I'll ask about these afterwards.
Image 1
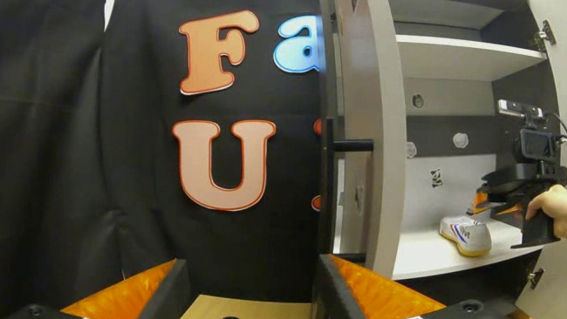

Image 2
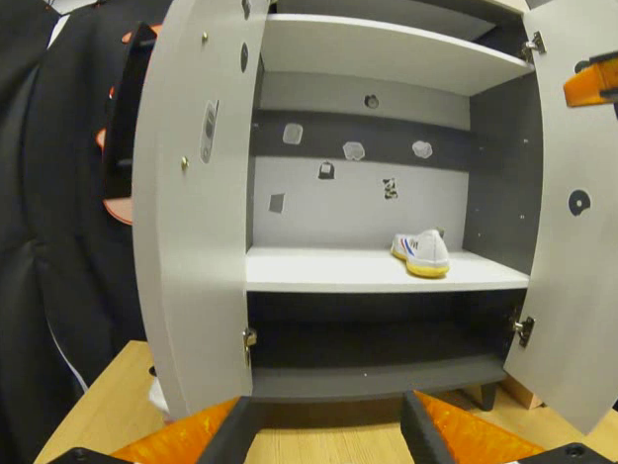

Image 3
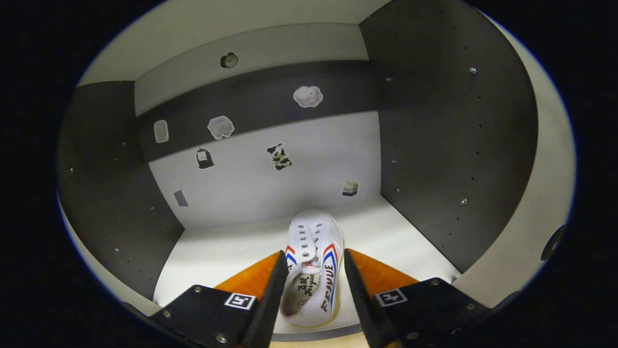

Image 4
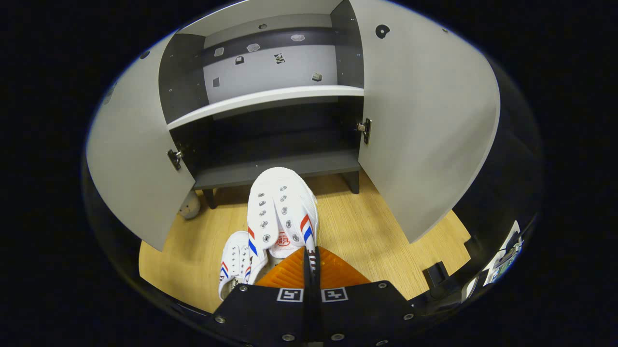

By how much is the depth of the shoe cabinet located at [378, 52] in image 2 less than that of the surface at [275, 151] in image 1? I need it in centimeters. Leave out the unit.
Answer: 33.8
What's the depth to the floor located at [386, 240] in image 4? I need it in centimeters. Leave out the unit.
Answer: 33.2
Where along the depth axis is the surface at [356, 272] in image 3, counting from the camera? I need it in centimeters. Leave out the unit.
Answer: 10.4
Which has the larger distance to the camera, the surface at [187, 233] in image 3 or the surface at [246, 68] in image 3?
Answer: surface at [187, 233] in image 3
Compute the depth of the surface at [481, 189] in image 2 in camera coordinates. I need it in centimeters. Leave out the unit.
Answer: 63.9
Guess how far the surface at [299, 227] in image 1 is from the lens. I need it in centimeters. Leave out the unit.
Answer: 88.8
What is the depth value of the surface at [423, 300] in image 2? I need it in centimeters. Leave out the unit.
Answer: 66.9
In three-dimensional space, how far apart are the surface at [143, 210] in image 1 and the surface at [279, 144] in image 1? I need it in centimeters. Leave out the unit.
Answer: 53.8
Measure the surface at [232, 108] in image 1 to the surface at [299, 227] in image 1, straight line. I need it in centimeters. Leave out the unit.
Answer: 48.4
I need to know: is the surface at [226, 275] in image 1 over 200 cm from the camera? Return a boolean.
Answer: False
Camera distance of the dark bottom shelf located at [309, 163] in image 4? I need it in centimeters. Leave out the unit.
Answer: 43.1
